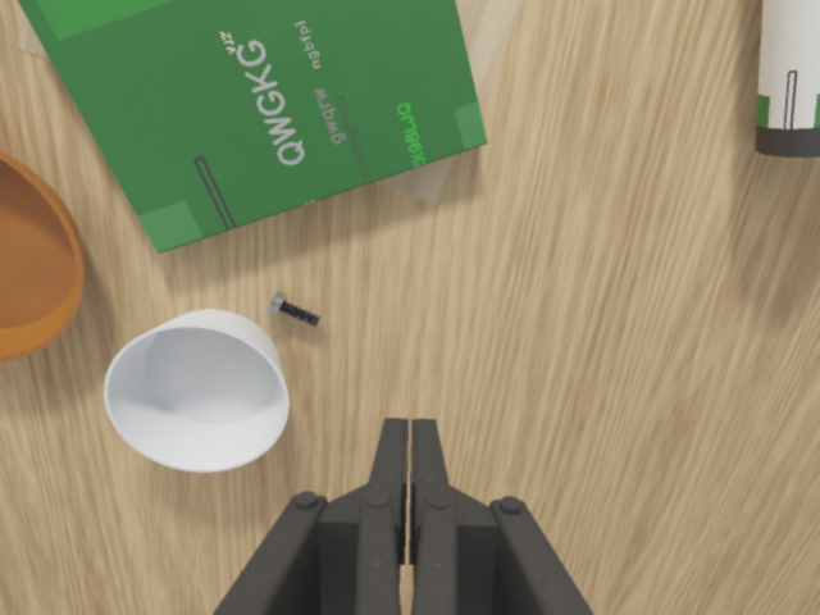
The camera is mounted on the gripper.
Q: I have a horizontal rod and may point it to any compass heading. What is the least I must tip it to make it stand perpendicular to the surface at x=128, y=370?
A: roughly 13 degrees
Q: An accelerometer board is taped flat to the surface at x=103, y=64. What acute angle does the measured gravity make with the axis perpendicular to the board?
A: roughly 0 degrees
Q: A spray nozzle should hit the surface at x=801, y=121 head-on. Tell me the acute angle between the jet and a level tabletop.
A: roughly 26 degrees
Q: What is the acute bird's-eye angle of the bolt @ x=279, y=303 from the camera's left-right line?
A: roughly 30 degrees
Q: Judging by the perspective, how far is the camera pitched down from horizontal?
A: roughly 65 degrees
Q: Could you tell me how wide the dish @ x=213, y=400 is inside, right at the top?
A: roughly 4 inches
